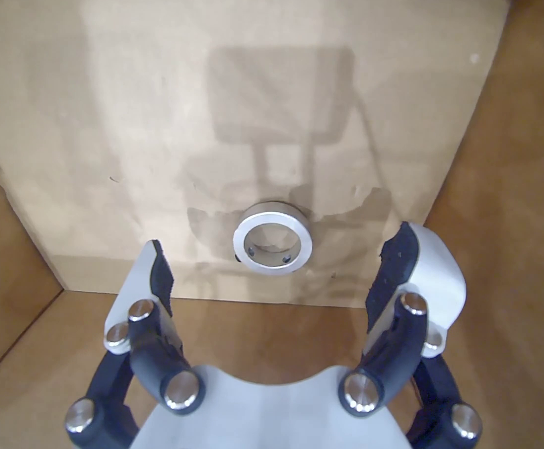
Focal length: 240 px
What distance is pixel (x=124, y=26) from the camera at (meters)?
0.102 meters
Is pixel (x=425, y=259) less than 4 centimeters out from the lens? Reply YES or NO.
NO
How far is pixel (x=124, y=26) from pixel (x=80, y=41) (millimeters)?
24 millimeters
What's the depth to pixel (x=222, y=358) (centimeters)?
16.6 centimeters
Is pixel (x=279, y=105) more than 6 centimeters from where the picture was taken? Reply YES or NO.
YES
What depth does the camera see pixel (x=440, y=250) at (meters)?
0.078 meters
